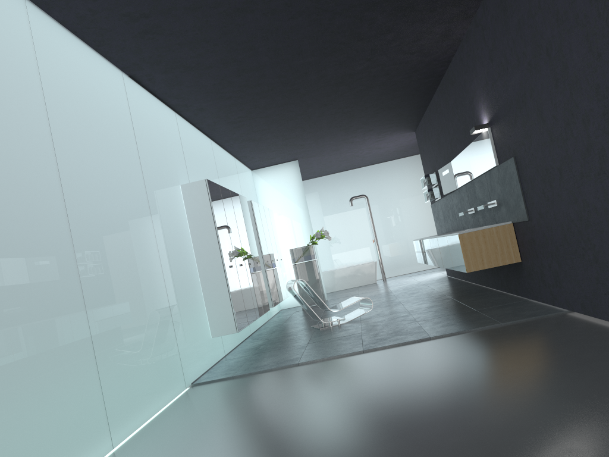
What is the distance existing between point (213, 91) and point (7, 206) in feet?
14.6

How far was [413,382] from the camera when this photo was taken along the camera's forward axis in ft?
14.3

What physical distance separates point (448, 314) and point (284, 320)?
4.57m

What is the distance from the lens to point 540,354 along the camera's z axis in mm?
4368

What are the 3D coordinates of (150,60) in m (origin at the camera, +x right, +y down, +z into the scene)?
(-1.79, -2.07, 6.11)

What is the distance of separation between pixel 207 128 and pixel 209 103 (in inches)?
53.6

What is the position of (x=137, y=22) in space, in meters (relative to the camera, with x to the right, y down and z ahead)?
(-1.65, -2.14, 5.19)

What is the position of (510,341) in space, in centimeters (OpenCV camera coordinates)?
(197, 97, 505)

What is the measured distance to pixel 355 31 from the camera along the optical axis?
6512mm

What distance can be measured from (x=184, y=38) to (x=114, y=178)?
1.73m

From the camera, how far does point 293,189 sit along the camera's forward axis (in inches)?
547

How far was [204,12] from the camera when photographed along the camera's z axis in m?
5.27

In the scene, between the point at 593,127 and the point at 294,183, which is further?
the point at 294,183

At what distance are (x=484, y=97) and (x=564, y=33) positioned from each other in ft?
8.59

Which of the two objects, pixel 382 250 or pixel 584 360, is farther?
pixel 382 250

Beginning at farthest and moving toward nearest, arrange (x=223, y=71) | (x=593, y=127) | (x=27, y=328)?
(x=223, y=71) → (x=593, y=127) → (x=27, y=328)

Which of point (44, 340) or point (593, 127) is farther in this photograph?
point (593, 127)

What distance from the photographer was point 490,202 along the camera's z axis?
7.86 metres

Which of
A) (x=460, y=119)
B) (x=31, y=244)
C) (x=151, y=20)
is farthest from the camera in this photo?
(x=460, y=119)

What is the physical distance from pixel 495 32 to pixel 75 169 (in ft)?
16.1

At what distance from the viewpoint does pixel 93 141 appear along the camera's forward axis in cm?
506

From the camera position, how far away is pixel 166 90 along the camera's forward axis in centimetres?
714

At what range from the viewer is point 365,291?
1395 centimetres
